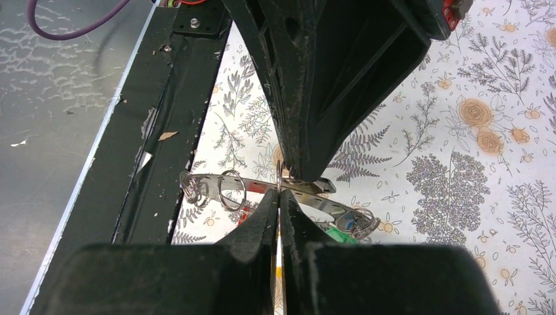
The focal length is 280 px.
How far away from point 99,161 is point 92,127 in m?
0.05

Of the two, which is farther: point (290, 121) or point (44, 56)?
point (44, 56)

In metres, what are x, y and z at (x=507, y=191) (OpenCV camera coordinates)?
(0.254, 0.035, 0.313)

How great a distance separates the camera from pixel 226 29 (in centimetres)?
41.6

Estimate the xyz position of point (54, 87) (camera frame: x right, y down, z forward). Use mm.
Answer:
(-313, -101, 388)

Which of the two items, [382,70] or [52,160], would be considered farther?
[52,160]

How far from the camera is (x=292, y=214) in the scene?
0.11 m

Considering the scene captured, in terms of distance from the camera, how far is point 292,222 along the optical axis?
97 millimetres

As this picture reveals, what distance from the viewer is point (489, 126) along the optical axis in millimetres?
343

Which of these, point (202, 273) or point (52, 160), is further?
point (52, 160)

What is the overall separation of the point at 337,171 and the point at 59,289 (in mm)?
312

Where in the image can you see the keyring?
[278, 171]

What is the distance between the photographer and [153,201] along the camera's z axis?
325 mm

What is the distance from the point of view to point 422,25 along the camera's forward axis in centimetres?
10.4

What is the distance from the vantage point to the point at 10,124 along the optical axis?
37.0cm

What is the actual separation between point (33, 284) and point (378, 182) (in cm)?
38.7

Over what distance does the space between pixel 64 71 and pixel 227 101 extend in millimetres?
243

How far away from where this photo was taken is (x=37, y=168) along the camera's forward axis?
344 millimetres
